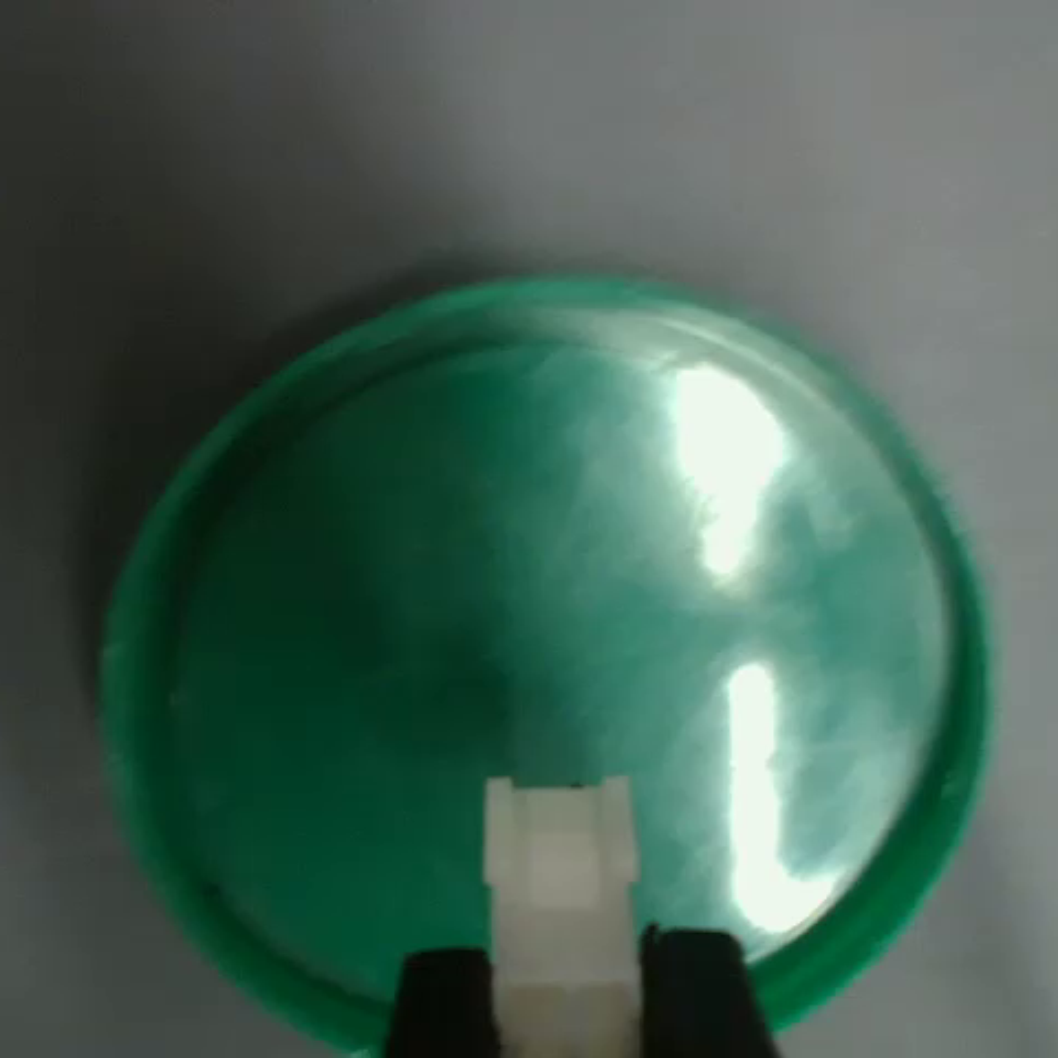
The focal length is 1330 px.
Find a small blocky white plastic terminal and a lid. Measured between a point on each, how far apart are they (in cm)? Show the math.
Small blocky white plastic terminal: at (560, 893), depth: about 10.1 cm
Lid: at (543, 662), depth: about 14.2 cm
Difference across the image: about 1.3 cm
Depth difference = 14.2 - 10.1 = 4.1 cm
Straight-line distance = sqrt(difference across the image^2 + depth difference^2) = sqrt(1.3^2 + 4.1^2) = 4.3 cm
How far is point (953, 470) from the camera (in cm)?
13.9
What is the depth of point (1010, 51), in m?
0.127
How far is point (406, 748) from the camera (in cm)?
14.5
